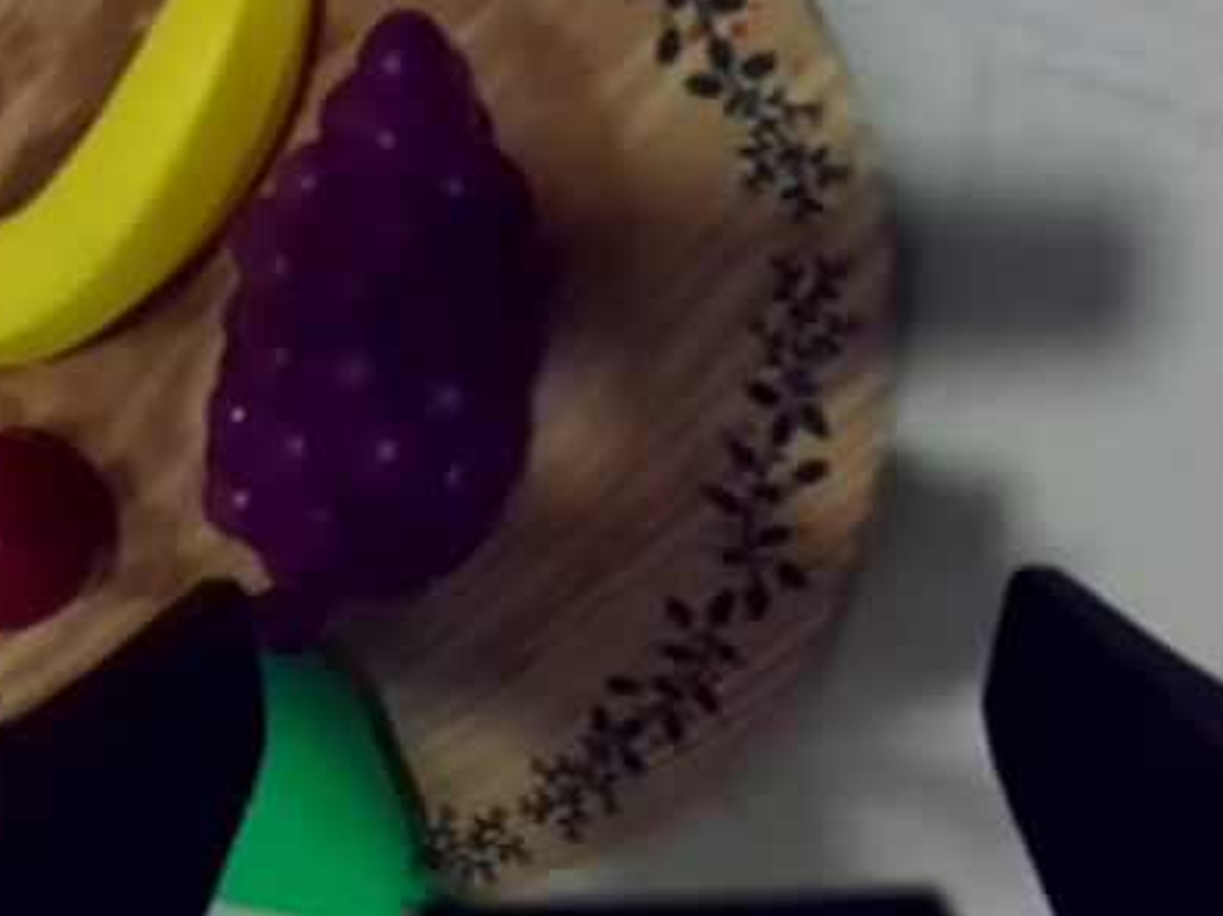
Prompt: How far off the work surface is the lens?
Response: 10.2 in

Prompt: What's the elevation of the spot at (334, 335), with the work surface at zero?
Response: 2.0 in

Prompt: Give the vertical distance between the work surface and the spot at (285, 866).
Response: 2.2 in

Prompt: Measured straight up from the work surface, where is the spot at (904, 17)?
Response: 0.0 in

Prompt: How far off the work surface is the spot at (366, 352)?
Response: 2.0 in

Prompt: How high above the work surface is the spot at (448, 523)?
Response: 1.4 in

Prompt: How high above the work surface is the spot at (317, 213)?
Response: 1.8 in

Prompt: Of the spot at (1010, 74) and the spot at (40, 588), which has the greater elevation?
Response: The spot at (40, 588)

